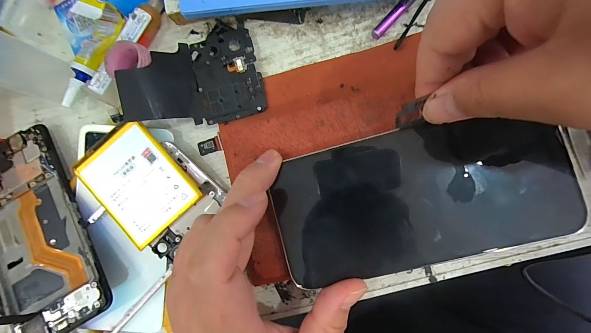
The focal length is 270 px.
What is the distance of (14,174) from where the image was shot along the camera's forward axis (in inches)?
8.29

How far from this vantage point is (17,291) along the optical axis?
19.9 cm

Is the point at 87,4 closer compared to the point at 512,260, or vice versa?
the point at 512,260

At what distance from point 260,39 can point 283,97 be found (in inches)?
1.99

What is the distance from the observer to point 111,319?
0.684ft

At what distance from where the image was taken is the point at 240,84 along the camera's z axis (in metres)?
0.20

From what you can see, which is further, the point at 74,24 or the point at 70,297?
the point at 74,24

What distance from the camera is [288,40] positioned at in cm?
21.0

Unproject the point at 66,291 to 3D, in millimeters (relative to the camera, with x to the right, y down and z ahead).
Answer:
(-160, 87, 192)

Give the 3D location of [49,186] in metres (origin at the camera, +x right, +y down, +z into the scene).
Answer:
(-0.185, 0.015, 0.207)

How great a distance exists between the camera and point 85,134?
20.5 centimetres

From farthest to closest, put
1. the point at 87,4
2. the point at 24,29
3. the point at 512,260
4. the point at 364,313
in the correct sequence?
1. the point at 364,313
2. the point at 24,29
3. the point at 87,4
4. the point at 512,260

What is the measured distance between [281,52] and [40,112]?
208 mm

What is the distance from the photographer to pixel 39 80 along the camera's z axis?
201 millimetres

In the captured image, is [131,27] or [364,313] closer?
[131,27]

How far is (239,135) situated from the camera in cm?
17.6

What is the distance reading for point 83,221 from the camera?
0.20 m

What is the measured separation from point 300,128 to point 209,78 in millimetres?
85

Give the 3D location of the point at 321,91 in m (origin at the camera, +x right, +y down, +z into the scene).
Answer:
(0.019, -0.054, 0.199)

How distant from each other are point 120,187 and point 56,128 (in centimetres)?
8.7

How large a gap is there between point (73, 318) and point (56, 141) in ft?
0.44

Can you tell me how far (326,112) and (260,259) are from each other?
100 millimetres

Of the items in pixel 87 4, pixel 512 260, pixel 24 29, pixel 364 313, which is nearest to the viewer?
pixel 512 260
